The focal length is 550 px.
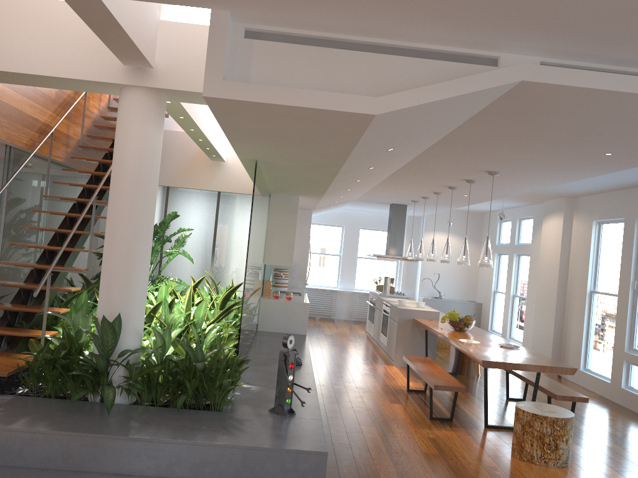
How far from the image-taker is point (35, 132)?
5.57 meters

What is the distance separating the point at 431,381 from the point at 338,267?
7538mm

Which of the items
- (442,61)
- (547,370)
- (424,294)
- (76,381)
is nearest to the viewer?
(442,61)

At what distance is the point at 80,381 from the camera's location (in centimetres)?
376

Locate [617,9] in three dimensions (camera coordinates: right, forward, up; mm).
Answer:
(1281, 2369, 984)

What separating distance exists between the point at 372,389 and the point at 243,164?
10.1ft

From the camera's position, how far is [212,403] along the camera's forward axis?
3819 mm

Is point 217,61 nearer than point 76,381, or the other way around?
point 217,61

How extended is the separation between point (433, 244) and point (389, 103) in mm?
5243

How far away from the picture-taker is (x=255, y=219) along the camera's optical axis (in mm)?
5182

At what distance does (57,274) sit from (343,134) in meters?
3.18

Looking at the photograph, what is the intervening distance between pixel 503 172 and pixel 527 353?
187cm

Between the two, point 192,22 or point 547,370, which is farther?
point 192,22

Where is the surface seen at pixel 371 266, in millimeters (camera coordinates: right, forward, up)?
(1227, 12879, -646)

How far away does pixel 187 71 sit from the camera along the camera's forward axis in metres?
3.86

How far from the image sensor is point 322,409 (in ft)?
17.7

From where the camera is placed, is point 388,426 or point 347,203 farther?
point 347,203

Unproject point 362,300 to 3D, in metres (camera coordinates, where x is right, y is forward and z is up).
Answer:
(0.99, 12.65, -1.41)

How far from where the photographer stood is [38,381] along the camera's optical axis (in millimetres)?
3858

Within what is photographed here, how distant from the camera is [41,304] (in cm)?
473

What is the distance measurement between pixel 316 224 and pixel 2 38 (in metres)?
9.35

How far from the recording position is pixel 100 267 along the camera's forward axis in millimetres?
8027

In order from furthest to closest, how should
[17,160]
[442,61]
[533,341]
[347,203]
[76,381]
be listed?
[347,203]
[533,341]
[17,160]
[76,381]
[442,61]
